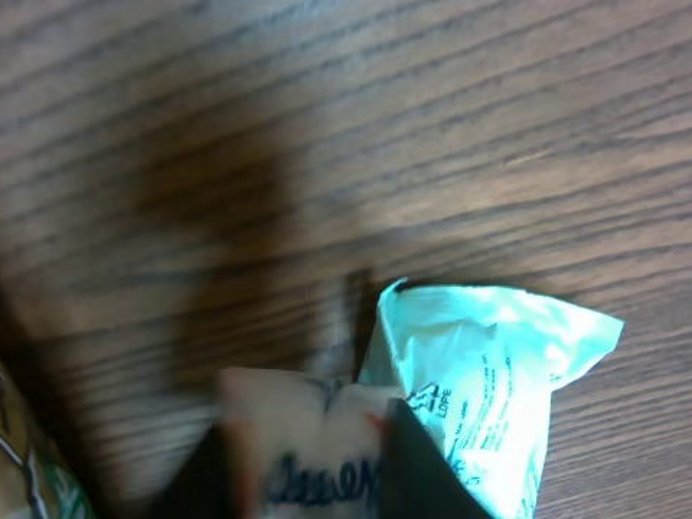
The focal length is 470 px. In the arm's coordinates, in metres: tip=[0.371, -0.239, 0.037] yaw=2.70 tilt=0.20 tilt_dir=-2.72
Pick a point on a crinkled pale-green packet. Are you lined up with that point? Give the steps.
Crinkled pale-green packet: at (479, 346)
Spot straight below the gripper: (283, 331)
Gap right in the picture ≈ 0.049 m
Gap up in the picture ≈ 0.004 m
Picture right, in the arm's axes = (cos(yaw), sin(yaw)) = (cos(2.70), sin(2.70)) = (-0.904, 0.427)
Picture up, in the arm's axes = (-sin(yaw), cos(yaw)) = (-0.427, -0.904)
Move = gap right × picture right + gap up × picture up = 0.049 × (-0.904, 0.427) + 0.004 × (-0.427, -0.904) = (-0.046, 0.017) m
Target = tip + move = (0.371, -0.239) + (-0.046, 0.017) = (0.325, -0.222) m
Length of the move = √((-0.046)² + 0.017²) = 0.049 m
Lined up (within 0.02 m)? 0.049 ≥ 0.02, so no
